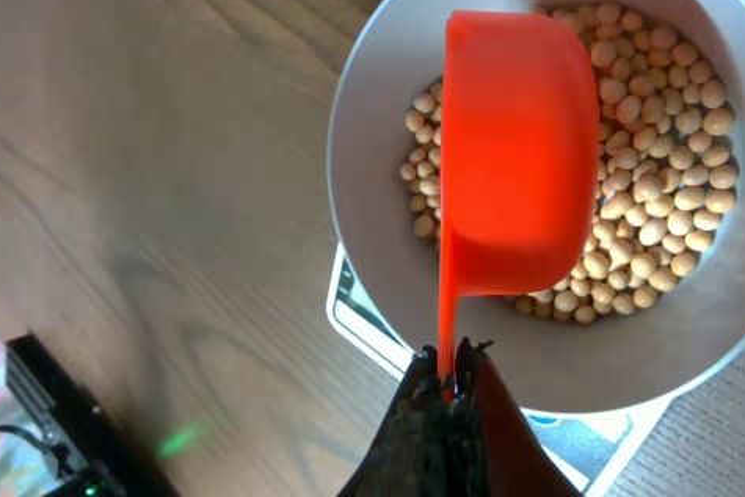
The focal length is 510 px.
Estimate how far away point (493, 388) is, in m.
0.076
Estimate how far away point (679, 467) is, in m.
0.198
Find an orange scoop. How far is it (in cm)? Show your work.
Location: (519, 151)
Edges: (442, 194), (594, 197)
Apparent size = √((594 - 442)² + (197 - 194)²) = 152 px
Actual size ≈ 2.8 cm
Depth = focal length × actual size / apparent size = 510 × 2.8 / 152 = 9.4 cm
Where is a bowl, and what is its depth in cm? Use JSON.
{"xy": [595, 369], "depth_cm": 13.6}
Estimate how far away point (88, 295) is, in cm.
43.4
